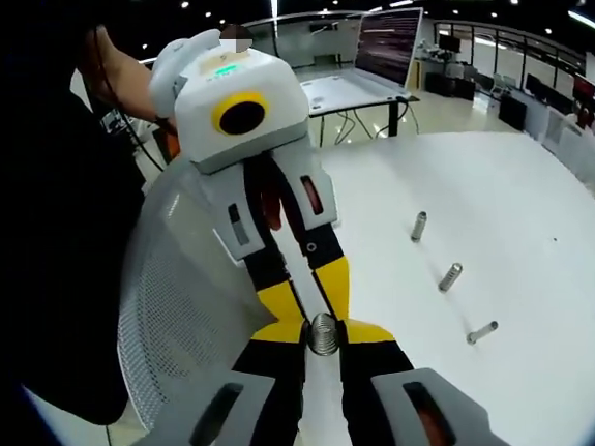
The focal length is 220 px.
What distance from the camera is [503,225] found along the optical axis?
0.936ft

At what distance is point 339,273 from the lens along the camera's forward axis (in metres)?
0.125

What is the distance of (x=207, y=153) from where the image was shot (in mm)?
109

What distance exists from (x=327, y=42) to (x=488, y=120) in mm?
4170

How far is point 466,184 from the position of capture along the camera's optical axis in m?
0.379

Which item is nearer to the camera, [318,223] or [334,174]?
[318,223]

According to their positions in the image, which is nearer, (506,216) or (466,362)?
(466,362)

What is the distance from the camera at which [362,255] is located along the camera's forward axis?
0.318 meters

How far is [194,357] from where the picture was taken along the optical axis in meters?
0.207

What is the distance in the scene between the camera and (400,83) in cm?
40.5

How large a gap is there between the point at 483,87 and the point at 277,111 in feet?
18.763

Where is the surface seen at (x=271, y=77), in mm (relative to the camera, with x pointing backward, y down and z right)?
(-81, -64, -13)

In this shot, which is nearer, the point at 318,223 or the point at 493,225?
the point at 318,223

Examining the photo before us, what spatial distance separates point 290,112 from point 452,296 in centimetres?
30.0

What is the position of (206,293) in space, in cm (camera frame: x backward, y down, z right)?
(-29.5, 10.3, -13.7)

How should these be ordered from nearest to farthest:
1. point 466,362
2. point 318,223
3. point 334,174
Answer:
point 318,223
point 466,362
point 334,174

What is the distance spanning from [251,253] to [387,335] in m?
0.087

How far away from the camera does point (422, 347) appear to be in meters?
0.204

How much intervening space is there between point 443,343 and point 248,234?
261 mm

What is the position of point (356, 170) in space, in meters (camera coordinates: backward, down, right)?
(-0.472, -0.120, 0.132)

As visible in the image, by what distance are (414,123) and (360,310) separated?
286.1cm

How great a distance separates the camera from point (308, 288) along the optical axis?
29.8 centimetres

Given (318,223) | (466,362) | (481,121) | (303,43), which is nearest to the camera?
(318,223)
